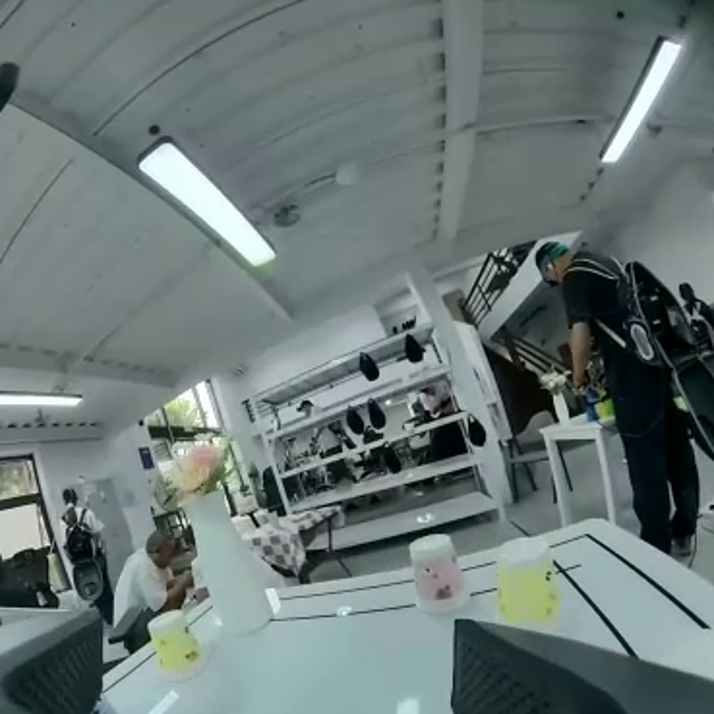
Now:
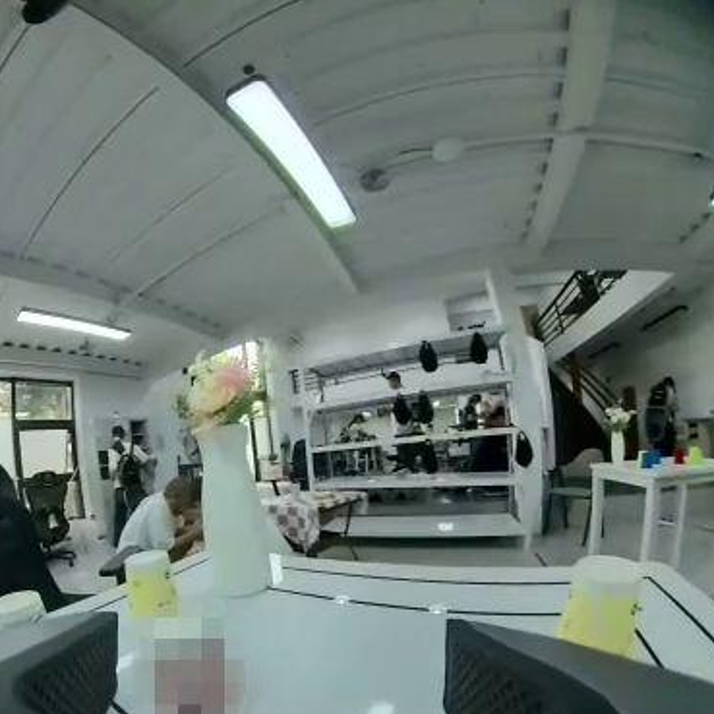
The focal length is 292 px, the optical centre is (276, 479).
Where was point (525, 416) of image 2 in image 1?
[471, 399]
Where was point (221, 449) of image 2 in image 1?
[205, 511]
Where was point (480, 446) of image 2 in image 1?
[436, 435]
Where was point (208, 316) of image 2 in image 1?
[153, 367]
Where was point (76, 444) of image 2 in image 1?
[47, 515]
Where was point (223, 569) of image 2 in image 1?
[228, 613]
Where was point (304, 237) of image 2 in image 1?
[231, 278]
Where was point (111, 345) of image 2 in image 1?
[64, 412]
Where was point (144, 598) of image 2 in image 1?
[171, 654]
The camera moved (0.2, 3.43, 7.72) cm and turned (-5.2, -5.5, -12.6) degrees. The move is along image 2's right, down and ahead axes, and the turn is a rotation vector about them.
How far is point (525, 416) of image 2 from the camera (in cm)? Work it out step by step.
Match in image 1: (471, 399)
Lens distortion: too large to triangulate
Depth by eye ≈ 213.0 cm
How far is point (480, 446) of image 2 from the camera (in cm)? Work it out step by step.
Match in image 1: (436, 435)
Lens distortion: too large to triangulate
Depth by eye ≈ 275.7 cm
